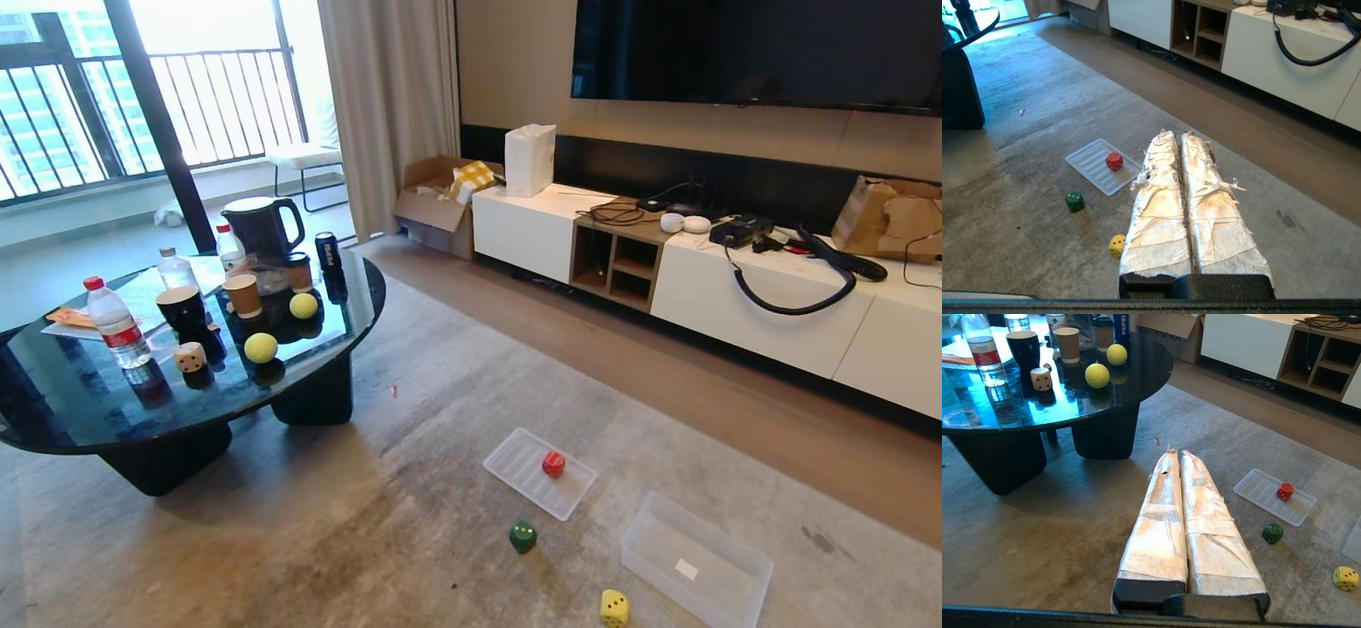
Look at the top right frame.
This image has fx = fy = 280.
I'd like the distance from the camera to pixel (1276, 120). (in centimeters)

134.2 centimeters

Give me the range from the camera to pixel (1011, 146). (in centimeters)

116.4 centimeters

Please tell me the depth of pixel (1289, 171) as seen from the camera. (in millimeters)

1086 millimeters

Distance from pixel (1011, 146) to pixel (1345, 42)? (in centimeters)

134.7 centimeters

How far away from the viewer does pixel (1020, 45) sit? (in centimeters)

195.3 centimeters

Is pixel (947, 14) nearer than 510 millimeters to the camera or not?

no

